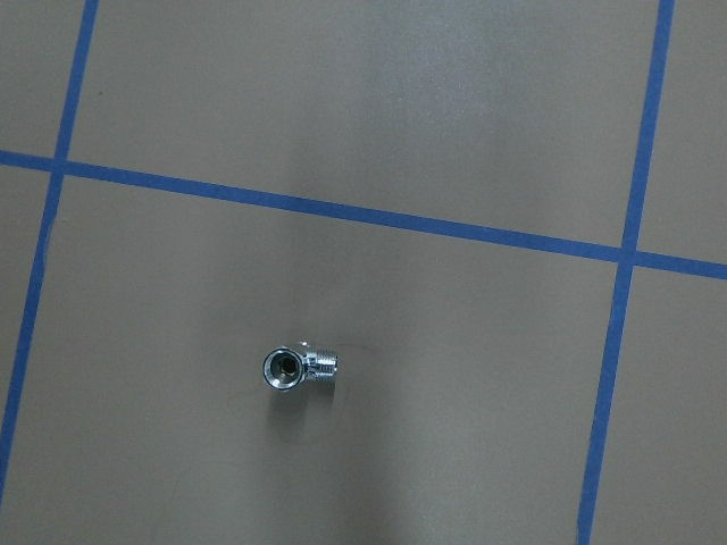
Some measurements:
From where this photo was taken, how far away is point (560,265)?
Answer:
0.354 m
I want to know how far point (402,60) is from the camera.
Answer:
0.366 m
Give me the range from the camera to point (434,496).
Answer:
0.354 m
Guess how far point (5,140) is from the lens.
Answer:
0.383 m
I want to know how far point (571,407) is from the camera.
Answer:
0.351 m
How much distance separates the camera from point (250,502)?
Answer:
0.362 m
